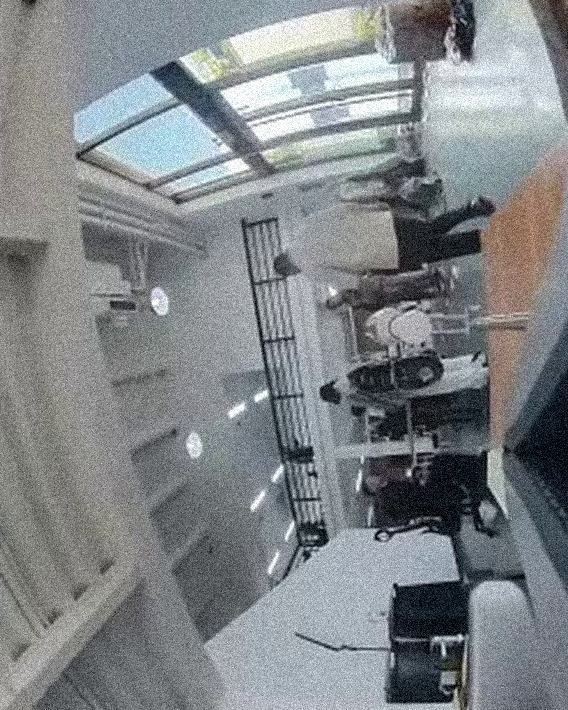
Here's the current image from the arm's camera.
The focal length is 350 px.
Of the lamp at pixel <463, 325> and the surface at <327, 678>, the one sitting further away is the surface at <327, 678>.
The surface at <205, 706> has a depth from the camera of 1.89 m.
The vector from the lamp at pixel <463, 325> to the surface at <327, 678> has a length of 3.58 m.
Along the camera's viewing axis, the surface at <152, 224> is 6.36 m out.
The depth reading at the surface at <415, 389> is 2.99 m.
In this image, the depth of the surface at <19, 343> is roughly 1.70 m.
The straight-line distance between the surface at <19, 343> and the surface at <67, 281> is 0.41 m.
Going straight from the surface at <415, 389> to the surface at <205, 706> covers 3.29 m.
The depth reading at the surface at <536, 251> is 0.79 m.
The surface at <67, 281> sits 1.79 m from the camera.
